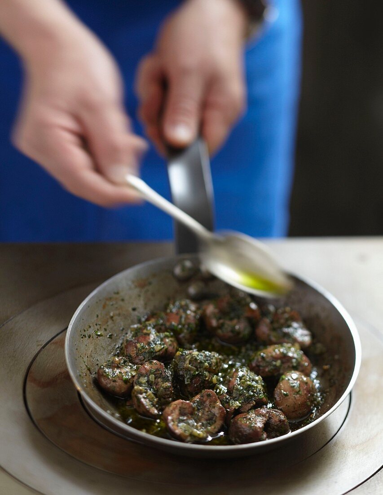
Does the metal spoon near 226,251 have a width larger than 20 mm? yes
The browned meat chunk near 195,417 and the metal spoon near 226,251: which is further from the camera? metal spoon
